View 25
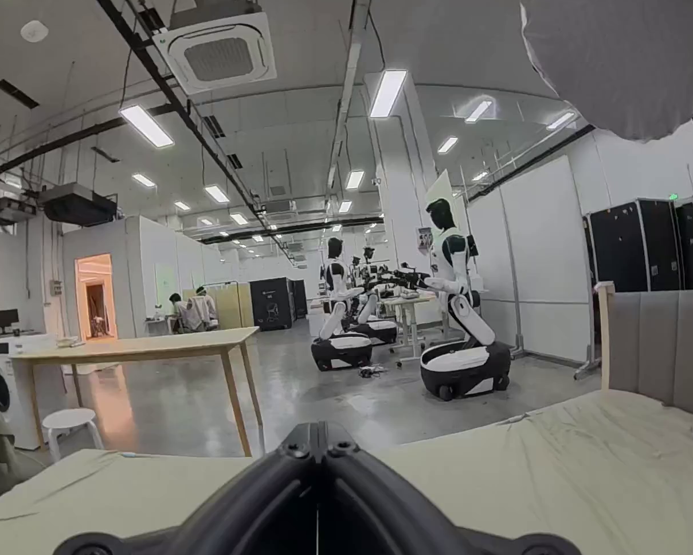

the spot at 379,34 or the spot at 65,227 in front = The spot at 379,34
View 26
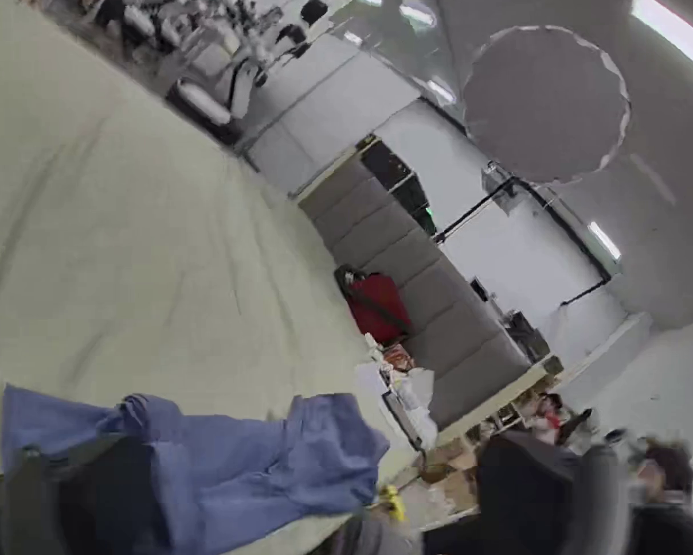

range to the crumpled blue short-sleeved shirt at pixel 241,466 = 0.26m
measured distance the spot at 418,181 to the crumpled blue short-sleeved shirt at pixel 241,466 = 4.72m
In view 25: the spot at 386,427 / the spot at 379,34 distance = 5.89m
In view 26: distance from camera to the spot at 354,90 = 2.98m
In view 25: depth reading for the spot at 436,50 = 5.17m
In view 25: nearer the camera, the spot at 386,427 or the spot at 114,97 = The spot at 386,427
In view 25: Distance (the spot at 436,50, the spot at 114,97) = 6.19m
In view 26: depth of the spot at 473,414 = 0.93m
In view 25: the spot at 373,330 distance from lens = 4.70m
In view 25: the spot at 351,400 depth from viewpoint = 2.71m
